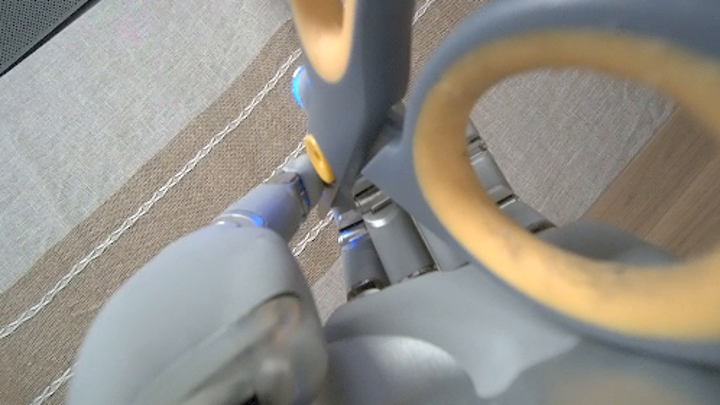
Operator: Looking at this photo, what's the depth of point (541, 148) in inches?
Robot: about 20.0 inches
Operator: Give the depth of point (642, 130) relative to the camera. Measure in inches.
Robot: about 19.6 inches
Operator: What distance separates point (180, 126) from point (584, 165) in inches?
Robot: about 26.2 inches
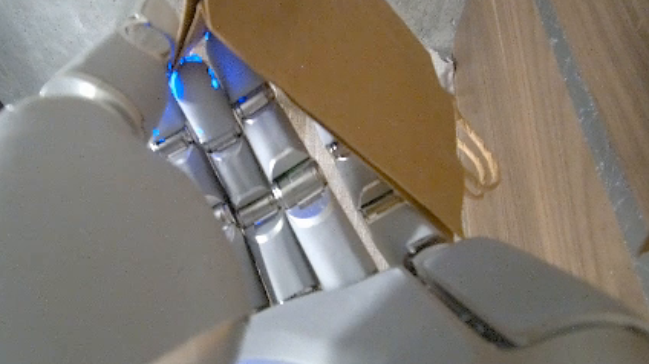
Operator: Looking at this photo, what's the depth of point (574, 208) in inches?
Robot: about 13.0 inches
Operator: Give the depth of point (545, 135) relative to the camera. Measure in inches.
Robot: about 15.5 inches
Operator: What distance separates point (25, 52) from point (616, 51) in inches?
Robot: about 53.5 inches
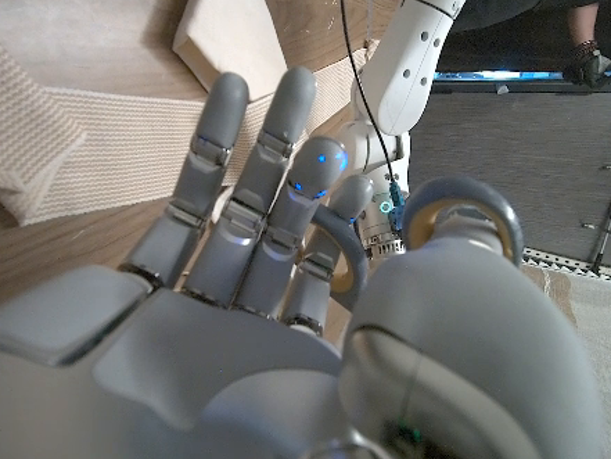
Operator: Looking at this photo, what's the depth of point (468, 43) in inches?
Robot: about 66.7 inches
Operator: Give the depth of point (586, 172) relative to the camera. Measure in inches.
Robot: about 65.9 inches
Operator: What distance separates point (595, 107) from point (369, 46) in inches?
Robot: about 63.2 inches
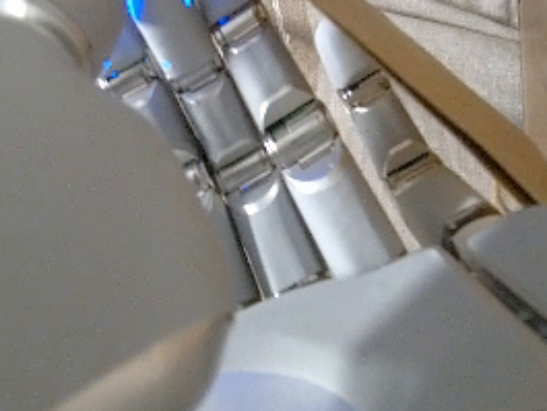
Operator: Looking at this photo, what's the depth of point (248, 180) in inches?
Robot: about 4.5 inches
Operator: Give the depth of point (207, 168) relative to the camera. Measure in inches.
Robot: about 4.6 inches
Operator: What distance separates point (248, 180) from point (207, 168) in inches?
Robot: about 0.4 inches
